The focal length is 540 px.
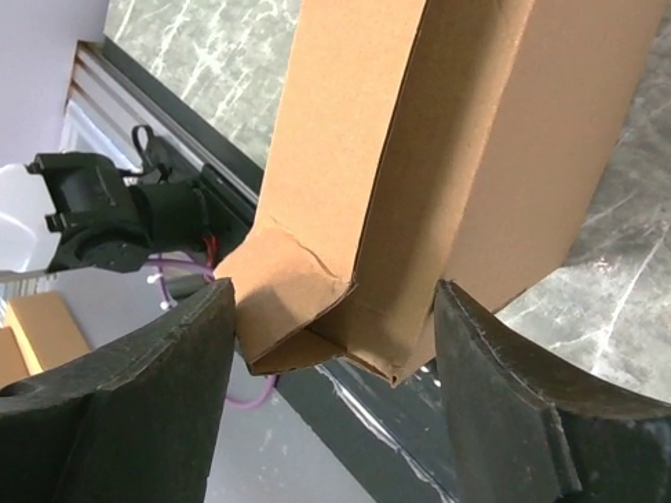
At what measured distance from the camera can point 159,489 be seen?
71 millimetres

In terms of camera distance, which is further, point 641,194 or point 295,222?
point 641,194

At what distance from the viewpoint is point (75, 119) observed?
0.66 metres

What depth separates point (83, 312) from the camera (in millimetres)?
708

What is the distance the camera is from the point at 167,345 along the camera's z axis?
0.323 ft

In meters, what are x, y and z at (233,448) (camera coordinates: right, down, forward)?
(-0.020, 0.039, 0.111)

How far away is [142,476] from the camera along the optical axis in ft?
0.22

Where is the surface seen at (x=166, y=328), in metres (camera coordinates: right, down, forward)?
(-0.031, 0.014, 0.102)

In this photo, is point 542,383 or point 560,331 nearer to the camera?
point 542,383

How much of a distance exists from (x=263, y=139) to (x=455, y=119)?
0.33m

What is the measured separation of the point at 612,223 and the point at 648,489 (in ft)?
0.92

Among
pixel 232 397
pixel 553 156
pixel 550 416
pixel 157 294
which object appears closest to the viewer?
pixel 550 416

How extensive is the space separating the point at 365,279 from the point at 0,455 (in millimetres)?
115

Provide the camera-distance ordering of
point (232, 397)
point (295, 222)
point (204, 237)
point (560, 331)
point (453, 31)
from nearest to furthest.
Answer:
1. point (232, 397)
2. point (453, 31)
3. point (295, 222)
4. point (560, 331)
5. point (204, 237)

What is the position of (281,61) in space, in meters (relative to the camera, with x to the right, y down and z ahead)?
(-0.043, -0.151, 0.426)

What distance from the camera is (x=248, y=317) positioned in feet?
0.40

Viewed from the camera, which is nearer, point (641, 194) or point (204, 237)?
point (641, 194)

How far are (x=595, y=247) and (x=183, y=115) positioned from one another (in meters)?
0.39

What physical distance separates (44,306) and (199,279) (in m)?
0.32

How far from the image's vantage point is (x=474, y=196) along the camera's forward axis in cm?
14.3

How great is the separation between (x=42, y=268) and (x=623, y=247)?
378 millimetres

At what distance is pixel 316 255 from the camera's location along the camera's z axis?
14.6 centimetres

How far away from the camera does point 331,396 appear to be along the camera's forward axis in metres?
0.43
